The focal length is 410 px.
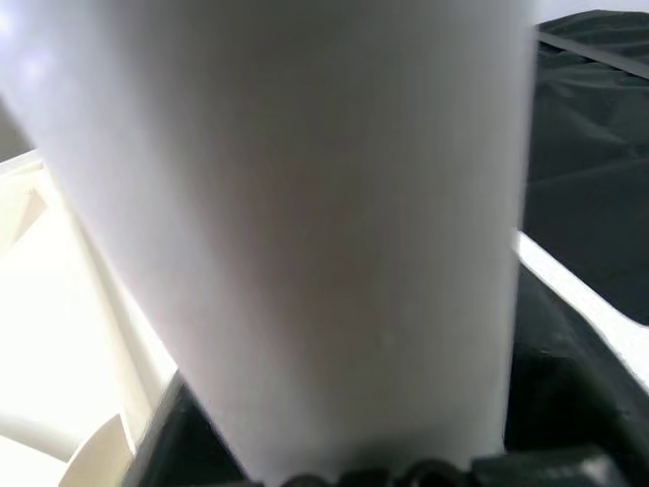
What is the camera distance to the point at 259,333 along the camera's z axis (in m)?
0.060

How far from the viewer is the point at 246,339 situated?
61 mm

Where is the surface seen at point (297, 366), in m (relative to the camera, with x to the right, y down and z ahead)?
(-0.004, 0.019, 0.062)

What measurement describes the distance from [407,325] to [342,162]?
0.026m

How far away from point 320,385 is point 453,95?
4.7cm

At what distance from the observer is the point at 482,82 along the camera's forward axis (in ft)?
0.250

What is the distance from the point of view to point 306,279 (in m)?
0.056

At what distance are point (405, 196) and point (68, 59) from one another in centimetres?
4.6

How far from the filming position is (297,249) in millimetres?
54

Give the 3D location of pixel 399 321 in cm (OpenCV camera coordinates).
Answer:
(1.0, 1.2, 6.1)

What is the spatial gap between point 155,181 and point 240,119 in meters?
0.015

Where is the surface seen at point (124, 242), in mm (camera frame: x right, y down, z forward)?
(-31, 1, 62)

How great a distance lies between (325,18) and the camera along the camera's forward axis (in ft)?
0.152

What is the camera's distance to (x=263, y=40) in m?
0.047

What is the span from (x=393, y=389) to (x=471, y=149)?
0.039 m

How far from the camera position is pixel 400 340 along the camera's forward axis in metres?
0.062

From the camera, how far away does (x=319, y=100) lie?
0.049 meters

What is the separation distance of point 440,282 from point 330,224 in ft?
0.065
